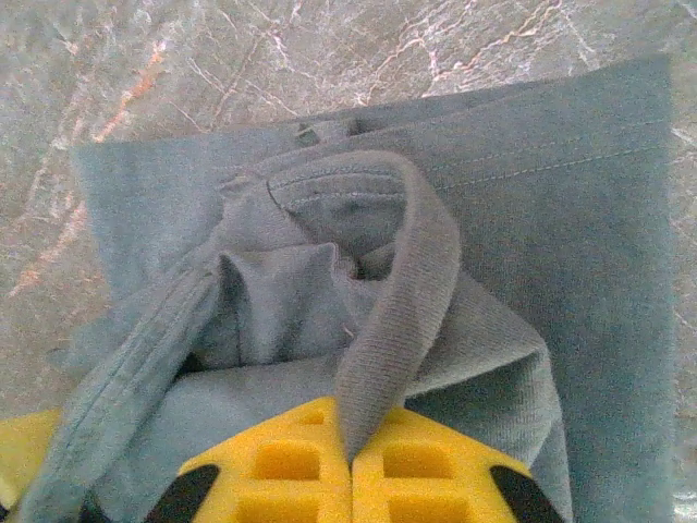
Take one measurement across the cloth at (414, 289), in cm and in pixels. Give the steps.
Physical size ≈ 21.1 cm
Edge pixels: (111, 289), (670, 289)
Apparent size = 670 - 111 = 559 px
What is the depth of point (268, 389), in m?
0.133
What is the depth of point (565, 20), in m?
0.123
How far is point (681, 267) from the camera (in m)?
0.116
